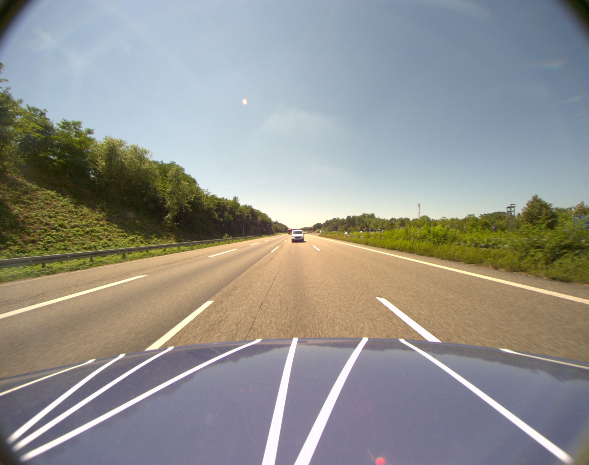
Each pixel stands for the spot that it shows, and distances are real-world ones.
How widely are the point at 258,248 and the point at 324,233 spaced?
131 ft

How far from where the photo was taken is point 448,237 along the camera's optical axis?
11.6 m

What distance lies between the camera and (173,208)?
2754cm

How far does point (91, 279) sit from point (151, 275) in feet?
6.72

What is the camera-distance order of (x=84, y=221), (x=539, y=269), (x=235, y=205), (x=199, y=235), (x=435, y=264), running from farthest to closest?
(x=235, y=205) → (x=199, y=235) → (x=84, y=221) → (x=435, y=264) → (x=539, y=269)

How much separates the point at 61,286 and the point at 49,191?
17.6 meters

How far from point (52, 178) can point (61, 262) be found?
1731 centimetres

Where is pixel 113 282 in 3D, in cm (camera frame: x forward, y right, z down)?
(733, -644, 170)

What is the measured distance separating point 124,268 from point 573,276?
16945mm

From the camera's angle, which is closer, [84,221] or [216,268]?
[216,268]

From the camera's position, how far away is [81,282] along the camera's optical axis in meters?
7.50

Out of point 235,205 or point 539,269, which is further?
point 235,205

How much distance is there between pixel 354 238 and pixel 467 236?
1737 centimetres

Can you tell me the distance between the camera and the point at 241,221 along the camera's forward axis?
57.5 meters

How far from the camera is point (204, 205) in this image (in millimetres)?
32326

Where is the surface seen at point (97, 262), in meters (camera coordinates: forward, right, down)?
(11.03, -10.57, 1.50)

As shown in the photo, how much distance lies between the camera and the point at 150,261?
42.3 ft

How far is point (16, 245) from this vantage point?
35.1 ft

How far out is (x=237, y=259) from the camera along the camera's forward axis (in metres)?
12.6

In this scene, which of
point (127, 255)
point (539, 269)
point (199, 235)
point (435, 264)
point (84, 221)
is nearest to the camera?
point (539, 269)

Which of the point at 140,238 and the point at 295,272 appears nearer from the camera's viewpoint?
the point at 295,272

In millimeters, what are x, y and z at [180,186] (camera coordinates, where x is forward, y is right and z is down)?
(26263, -14550, -6062)

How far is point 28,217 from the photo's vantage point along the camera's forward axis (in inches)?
513
